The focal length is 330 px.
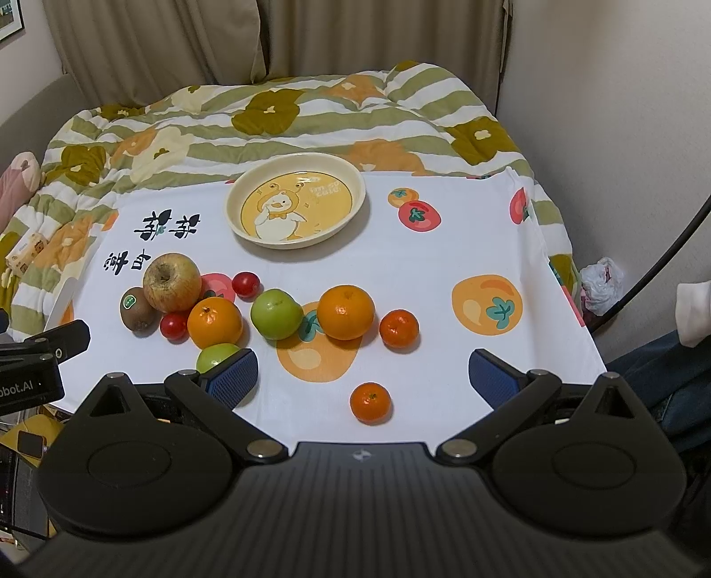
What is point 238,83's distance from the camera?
3.920 feet

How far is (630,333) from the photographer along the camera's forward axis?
0.619m

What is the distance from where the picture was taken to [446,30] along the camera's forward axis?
3.675 ft

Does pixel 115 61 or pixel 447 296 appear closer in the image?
pixel 447 296

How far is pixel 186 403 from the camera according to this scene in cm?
7.0

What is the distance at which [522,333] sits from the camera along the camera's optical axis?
1.116 ft

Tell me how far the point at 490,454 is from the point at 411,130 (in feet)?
3.066

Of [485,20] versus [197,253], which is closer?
[197,253]

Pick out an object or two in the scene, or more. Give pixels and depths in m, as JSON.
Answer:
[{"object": "smooth green apple", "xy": [276, 314], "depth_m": 0.317}, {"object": "small dimpled mandarin", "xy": [370, 402], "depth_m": 0.278}, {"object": "large orange", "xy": [346, 312], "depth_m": 0.320}]

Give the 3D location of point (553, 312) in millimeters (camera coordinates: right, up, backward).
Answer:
(202, -41, -302)

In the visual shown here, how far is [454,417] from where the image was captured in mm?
289

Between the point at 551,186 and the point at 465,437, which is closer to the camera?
the point at 465,437

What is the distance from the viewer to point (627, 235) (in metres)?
0.642

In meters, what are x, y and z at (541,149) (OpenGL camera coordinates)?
(0.678, 0.463, -1.041)

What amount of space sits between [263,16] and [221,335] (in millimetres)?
1299

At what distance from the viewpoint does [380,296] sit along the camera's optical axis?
1.240 feet

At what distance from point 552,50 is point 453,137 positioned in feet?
1.749

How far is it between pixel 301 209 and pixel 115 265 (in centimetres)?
31.3
